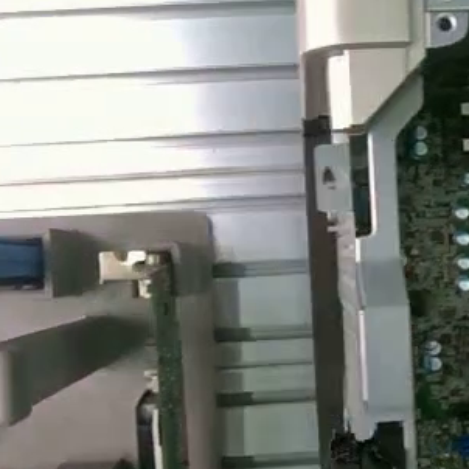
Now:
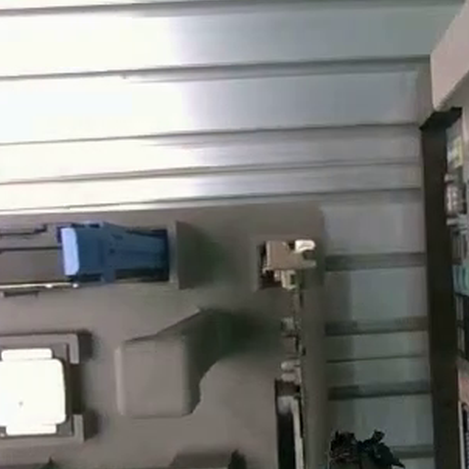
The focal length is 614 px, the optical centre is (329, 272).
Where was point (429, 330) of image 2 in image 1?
[313, 337]
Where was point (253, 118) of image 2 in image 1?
[142, 126]
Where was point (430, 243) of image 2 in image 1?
[314, 250]
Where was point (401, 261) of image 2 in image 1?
[292, 268]
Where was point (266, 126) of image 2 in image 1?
[154, 134]
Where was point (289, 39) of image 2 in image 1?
[177, 47]
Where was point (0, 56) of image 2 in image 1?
out of view
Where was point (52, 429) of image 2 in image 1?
out of view
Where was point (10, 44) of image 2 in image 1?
out of view
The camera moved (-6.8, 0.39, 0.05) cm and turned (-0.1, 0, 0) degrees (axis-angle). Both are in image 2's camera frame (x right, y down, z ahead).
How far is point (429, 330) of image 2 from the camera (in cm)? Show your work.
Match in image 1: (313, 337)
Lens distortion: small
Corrected for the turn = (313, 337) rotated by (0.1, 0, 0) degrees = (313, 336)
Parallax in x = 313 − 429 = -116 px
Pixels from centre = 313 − 329 = -16 px
Depth = (focal length × move right − pixels from centre × move ahead) ÷ parallax = (614 × (-6.8) − (-16) × 0.05) ÷ (-116) = (-4175.2 − (-0.8)) ÷ (-116) = -4174.4 ÷ (-116) = 36.0 cm
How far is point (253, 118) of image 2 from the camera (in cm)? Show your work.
Match in image 1: (142, 126)
Lens distortion: small
Corrected for the turn = (142, 126) rotated by (0.1, 0, 0) degrees = (142, 125)
Parallax in x = 142 − 253 = -111 px
Pixels from centre = 142 − 329 = -187 px
Depth = (focal length × move right − pixels from centre × move ahead) ÷ parallax = (614 × (-6.8) − (-187) × 0.05) ÷ (-111) = (-4175.2 − (-9.35)) ÷ (-111) = -4165.85 ÷ (-111) = 37.5 cm
